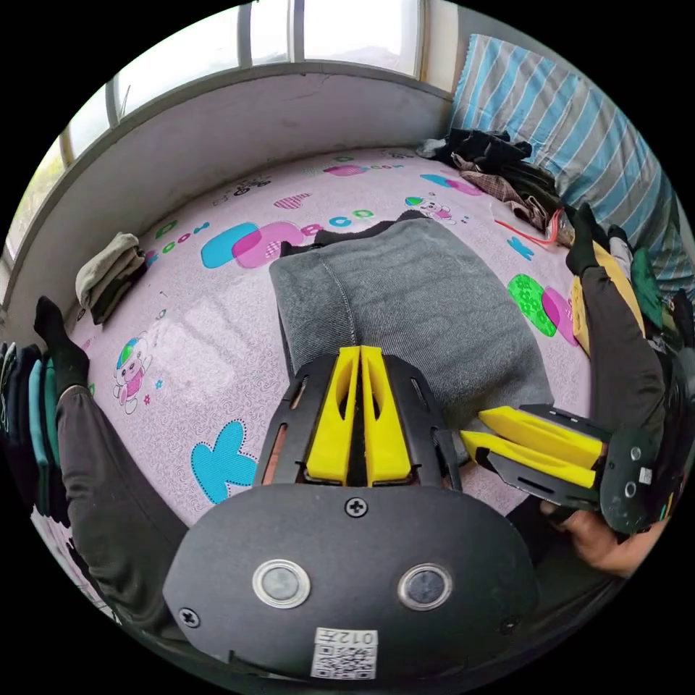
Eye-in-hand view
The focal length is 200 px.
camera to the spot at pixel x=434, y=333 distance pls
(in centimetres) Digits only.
17.2
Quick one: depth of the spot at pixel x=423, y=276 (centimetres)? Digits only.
20.6
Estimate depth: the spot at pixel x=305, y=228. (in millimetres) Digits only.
334
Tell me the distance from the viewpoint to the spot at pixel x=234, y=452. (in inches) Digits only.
7.0
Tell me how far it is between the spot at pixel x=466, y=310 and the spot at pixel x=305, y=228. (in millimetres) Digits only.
315
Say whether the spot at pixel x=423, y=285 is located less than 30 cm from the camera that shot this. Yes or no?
Yes.
